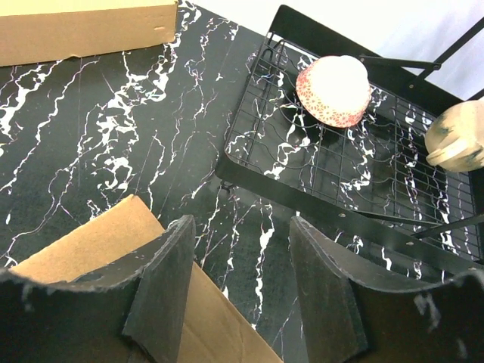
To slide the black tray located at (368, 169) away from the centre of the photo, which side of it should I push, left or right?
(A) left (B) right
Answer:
A
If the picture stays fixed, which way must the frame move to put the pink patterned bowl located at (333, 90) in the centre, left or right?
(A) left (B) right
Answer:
B
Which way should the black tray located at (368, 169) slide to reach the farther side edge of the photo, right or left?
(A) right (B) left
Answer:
B
